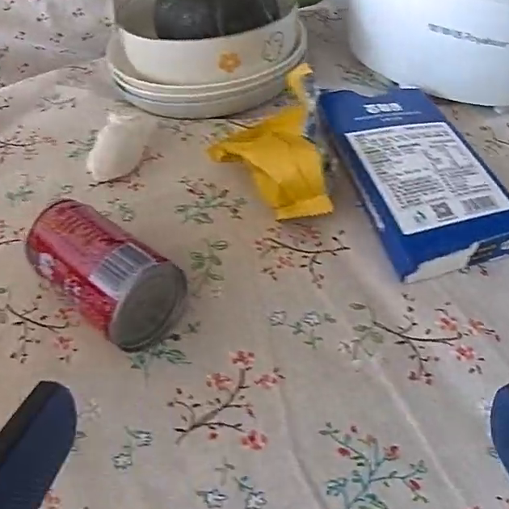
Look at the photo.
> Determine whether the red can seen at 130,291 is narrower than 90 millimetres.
yes
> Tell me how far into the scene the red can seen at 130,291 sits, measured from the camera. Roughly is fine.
around 22 centimetres
